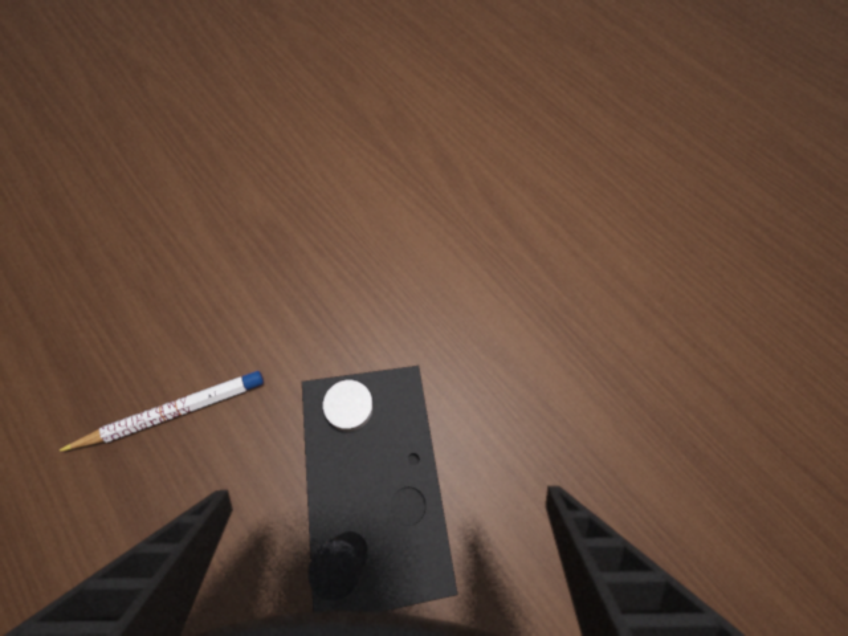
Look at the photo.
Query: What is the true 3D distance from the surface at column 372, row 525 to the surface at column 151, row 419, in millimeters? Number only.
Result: 123
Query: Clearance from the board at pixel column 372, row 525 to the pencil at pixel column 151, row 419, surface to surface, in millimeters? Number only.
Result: 21
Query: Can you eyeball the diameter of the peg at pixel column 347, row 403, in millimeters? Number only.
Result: 23
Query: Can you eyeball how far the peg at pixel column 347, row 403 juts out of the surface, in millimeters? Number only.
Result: 12
